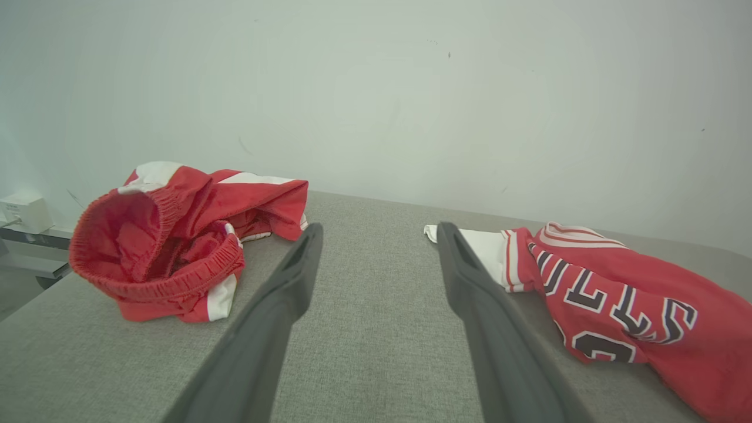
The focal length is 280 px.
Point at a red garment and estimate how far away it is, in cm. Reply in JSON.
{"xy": [160, 232], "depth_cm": 20.8}
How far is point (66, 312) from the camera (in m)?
0.23
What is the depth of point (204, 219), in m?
0.25
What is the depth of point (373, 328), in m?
0.24
